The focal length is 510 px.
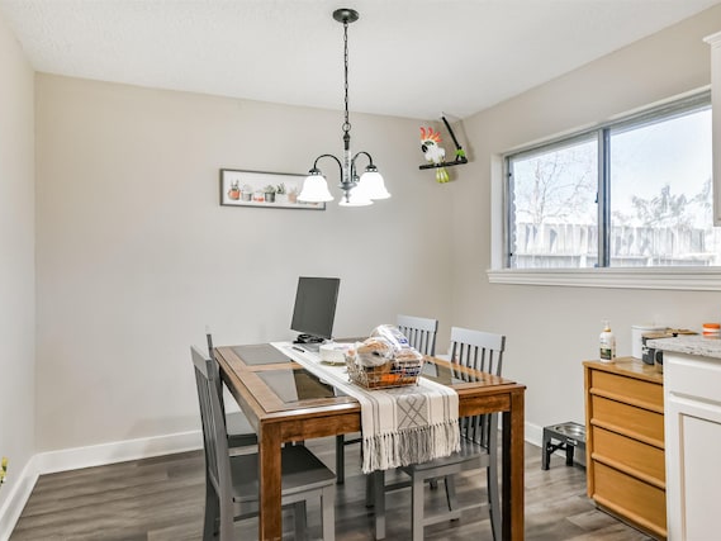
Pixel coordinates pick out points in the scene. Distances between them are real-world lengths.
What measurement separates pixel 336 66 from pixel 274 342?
1800 millimetres

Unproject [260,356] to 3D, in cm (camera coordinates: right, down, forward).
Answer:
(-53, 46, 271)

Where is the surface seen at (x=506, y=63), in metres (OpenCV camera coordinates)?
(0.88, -1.24, 3.07)

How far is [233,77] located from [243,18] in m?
0.82

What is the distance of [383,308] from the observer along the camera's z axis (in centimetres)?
411

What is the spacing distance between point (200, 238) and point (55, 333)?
1.07 metres

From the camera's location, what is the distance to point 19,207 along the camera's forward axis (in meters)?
2.80

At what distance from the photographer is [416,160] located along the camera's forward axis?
422cm

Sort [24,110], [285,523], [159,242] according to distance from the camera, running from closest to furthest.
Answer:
[285,523], [24,110], [159,242]

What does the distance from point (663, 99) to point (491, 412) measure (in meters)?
1.91

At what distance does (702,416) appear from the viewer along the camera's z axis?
1918mm

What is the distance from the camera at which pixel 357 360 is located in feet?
6.44

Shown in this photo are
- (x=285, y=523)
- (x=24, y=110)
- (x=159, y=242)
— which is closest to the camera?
(x=285, y=523)

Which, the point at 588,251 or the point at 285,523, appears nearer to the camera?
the point at 285,523

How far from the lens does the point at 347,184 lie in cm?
247

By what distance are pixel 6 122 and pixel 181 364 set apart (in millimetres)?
1761

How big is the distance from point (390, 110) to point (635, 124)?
1.77 metres

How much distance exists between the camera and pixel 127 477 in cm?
308

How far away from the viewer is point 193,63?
10.0ft

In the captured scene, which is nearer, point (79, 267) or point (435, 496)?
point (435, 496)

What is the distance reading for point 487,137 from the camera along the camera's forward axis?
3.91m

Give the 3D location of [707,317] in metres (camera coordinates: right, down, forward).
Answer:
(1.68, 0.23, 2.45)

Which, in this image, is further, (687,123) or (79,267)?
(79,267)
